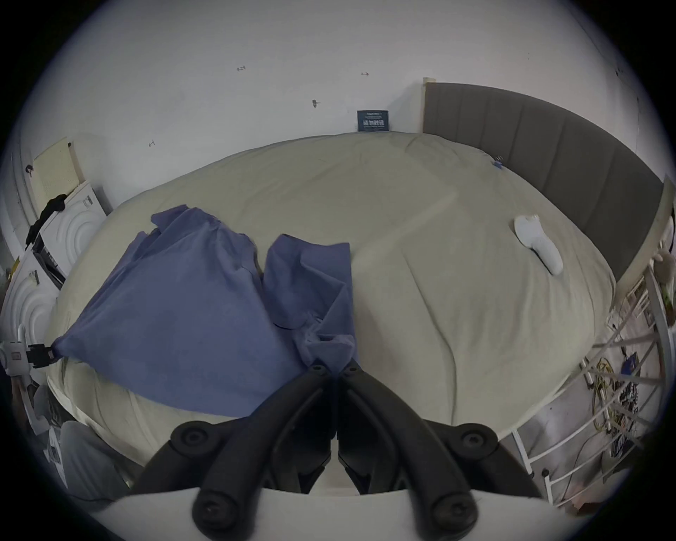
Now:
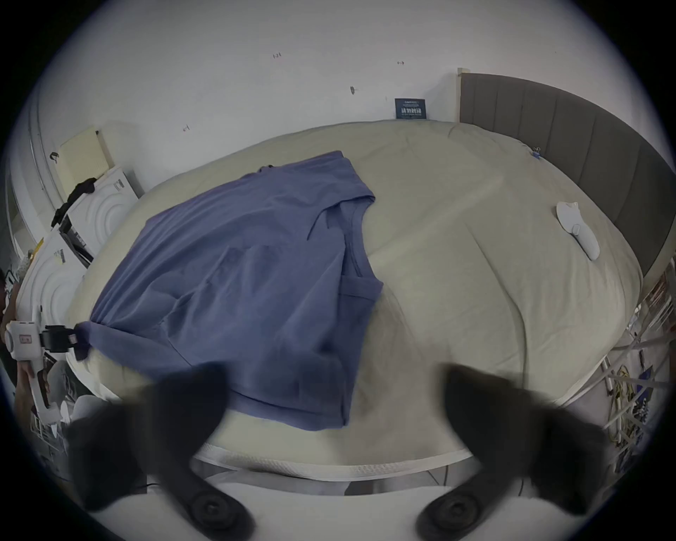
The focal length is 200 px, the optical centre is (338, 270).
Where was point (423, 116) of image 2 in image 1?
[385, 128]
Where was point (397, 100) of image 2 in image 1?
[359, 113]
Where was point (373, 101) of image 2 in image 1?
[335, 114]
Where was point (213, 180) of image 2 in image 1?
[172, 202]
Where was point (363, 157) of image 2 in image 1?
[311, 179]
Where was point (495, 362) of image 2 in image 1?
[418, 405]
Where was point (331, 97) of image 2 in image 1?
[293, 111]
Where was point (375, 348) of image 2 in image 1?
hidden
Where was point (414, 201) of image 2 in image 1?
[352, 230]
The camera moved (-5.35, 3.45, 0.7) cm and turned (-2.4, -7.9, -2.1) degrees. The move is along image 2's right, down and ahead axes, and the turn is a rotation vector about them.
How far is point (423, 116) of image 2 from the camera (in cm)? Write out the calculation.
Match in image 1: (385, 128)
Lens distortion: too large to triangulate
Depth ≈ 83.6 cm
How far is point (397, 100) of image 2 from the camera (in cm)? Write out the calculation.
Match in image 1: (359, 113)
Lens distortion: too large to triangulate
Depth ≈ 78.3 cm
